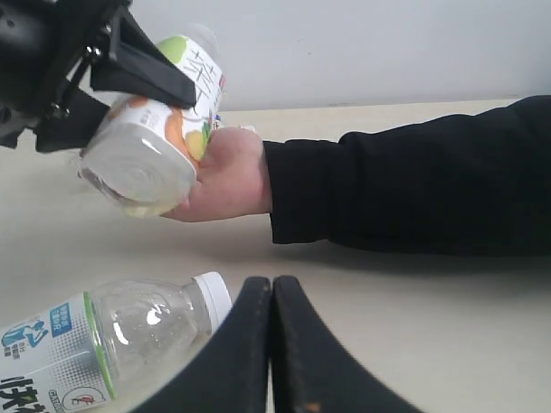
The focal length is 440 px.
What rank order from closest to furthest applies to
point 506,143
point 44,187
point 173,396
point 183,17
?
point 173,396 < point 506,143 < point 44,187 < point 183,17

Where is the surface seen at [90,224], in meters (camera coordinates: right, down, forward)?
(-0.189, 0.018, 0.455)

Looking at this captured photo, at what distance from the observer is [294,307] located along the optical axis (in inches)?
3.88

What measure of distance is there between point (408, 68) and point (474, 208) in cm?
40.8

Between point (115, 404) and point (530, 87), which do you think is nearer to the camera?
point (115, 404)

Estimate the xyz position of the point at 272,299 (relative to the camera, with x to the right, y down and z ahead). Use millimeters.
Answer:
(-1, 21, 103)

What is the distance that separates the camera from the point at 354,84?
2.223 feet

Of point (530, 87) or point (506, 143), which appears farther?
point (530, 87)

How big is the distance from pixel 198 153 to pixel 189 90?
0.037 meters

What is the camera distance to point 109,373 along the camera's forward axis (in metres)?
0.265

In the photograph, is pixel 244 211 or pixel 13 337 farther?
pixel 244 211

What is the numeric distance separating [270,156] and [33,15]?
6.95 inches

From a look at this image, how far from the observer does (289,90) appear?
678 millimetres

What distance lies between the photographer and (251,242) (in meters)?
0.427

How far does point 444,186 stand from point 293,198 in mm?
108

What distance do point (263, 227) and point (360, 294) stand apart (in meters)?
0.120

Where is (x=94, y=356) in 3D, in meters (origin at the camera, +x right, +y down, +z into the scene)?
(-0.101, 0.083, 0.253)

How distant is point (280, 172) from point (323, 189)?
0.035 meters

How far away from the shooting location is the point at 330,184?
0.332 meters

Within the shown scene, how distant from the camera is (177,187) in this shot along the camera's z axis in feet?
0.865

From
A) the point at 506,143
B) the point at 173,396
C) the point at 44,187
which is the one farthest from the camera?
the point at 44,187

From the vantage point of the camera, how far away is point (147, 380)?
31.0cm

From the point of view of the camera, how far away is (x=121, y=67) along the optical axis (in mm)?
222
